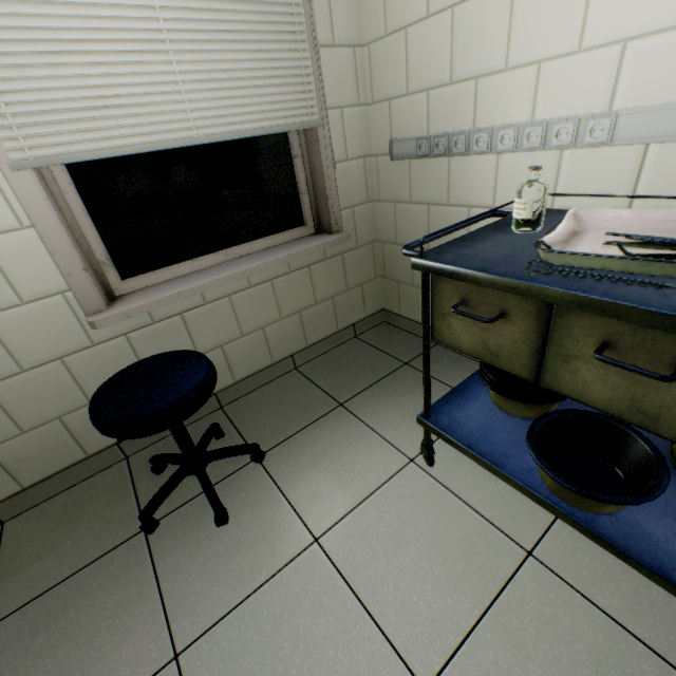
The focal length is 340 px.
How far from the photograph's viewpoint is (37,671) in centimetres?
101

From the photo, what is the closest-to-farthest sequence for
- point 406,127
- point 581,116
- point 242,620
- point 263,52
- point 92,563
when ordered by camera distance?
point 242,620 → point 581,116 → point 92,563 → point 263,52 → point 406,127

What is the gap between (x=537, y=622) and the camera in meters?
0.94

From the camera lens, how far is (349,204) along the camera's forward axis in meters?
2.01

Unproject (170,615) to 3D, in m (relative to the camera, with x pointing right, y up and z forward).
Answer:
(-0.54, -0.89, 1.08)

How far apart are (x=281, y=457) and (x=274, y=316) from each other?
2.61ft

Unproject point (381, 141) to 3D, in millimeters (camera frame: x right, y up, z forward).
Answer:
(244, 1097, 1883)

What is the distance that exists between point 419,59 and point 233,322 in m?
1.53

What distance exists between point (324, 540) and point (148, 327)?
1.20 m

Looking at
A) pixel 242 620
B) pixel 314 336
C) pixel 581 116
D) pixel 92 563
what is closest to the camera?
pixel 242 620

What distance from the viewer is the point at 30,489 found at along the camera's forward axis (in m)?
1.49

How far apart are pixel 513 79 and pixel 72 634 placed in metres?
2.45

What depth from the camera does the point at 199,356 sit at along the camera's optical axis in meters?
1.33

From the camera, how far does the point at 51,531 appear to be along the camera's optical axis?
4.60ft

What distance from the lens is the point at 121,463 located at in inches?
66.0

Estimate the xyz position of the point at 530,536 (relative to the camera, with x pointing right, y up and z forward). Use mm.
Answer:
(645, -663, 1131)

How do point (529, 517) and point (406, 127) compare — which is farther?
point (406, 127)

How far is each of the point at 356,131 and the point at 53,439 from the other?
7.01 feet

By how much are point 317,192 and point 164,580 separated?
6.23 ft

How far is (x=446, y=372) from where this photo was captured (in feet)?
6.31

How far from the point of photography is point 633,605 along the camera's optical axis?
0.94 meters

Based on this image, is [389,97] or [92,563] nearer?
[92,563]

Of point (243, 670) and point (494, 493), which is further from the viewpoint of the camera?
point (494, 493)
